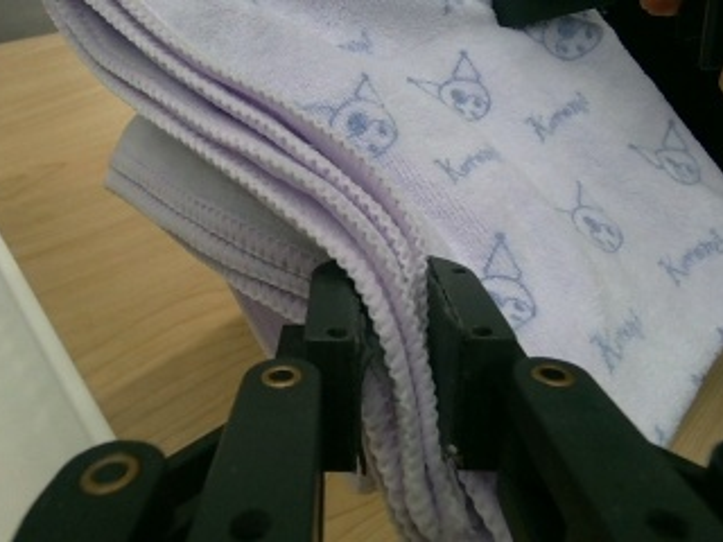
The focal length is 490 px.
Q1. What depth would a depth sensor at the camera report for pixel (x=561, y=190)?
A1. 15.2 cm

Q2. Which is farther from the spot the photo was taken from, pixel (x=3, y=109) or pixel (x=511, y=125)?
A2. Pixel (x=3, y=109)

Q3. For my depth test, please say which of pixel (x=382, y=95) and pixel (x=504, y=80) is the farther object.
A3. Pixel (x=504, y=80)

Q4. camera to pixel (x=12, y=125) distance pls
A4. 33.9 cm

Q5. Find the depth of pixel (x=132, y=188).
A5. 10.3 cm

Q6. Length of the straight line joining pixel (x=132, y=188) and pixel (x=511, y=125)?
A6. 11.5 cm

Q7. I'd like to know the distance between pixel (x=3, y=109) and pixel (x=382, y=95).
A7. 35.9 cm

